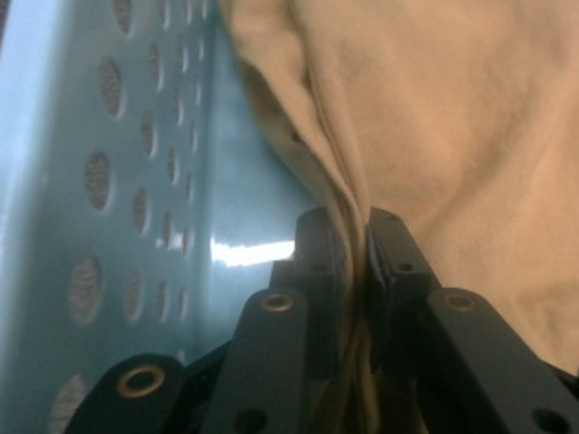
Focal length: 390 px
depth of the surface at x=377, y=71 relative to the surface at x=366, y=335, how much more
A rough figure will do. 4 cm.
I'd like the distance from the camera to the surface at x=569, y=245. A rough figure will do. 12 cm.
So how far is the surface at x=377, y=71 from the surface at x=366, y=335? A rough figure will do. 8 cm.
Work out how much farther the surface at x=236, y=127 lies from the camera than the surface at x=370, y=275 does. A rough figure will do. 4 cm.
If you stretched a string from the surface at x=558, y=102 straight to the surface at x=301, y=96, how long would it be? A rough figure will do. 8 cm.
